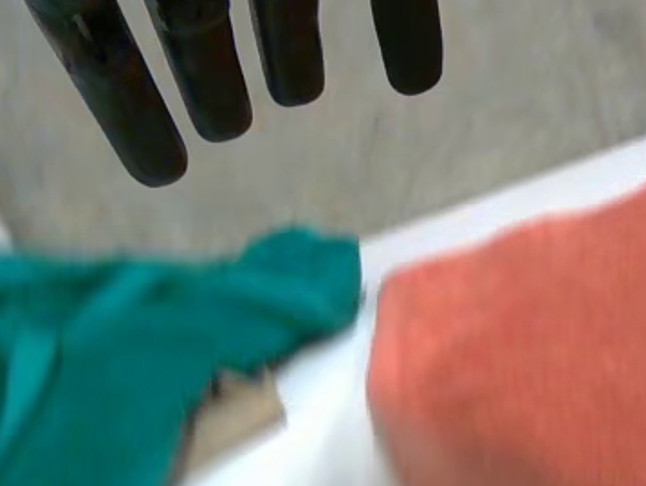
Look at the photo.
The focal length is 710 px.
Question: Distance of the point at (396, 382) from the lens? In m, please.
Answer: 0.327 m

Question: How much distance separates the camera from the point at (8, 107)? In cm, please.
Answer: 68.5 cm

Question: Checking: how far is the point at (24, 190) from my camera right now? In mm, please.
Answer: 703 mm

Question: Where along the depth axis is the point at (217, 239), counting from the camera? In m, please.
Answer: 0.703 m

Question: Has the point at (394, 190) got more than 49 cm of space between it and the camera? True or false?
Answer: true

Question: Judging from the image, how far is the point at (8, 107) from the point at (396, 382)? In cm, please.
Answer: 51.2 cm

